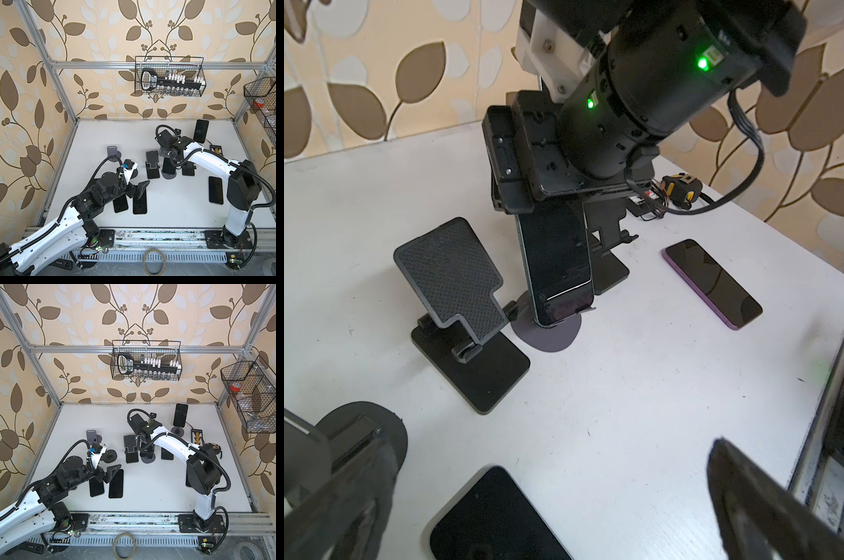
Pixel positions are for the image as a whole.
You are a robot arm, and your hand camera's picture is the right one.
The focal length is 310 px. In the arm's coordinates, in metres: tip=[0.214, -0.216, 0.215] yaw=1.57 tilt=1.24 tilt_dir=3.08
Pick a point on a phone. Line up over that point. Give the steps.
Phone: pixel (557, 262)
Spot straight below the gripper: (502, 545)
Offset right in the picture ≈ 0.026 m
Offset up in the picture ≈ 0.190 m
Picture right, in the arm's axes = (cos(yaw), sin(yaw)) = (cos(1.57), sin(1.57)) = (0.001, 1.000)
Picture up, in the arm's axes = (-sin(yaw), cos(yaw)) = (-1.000, 0.001)
Move = offset right × picture right + offset up × picture up = 0.026 × (0.001, 1.000) + 0.190 × (-1.000, 0.001) = (-0.190, 0.026) m
Target = tip + move = (0.214, -0.216) + (-0.190, 0.026) = (0.024, -0.190) m
Length of the move = √((-0.190)² + 0.026²) = 0.192 m
Lined up to begin with (within 0.02 m)? 0.192 ≥ 0.02, so no
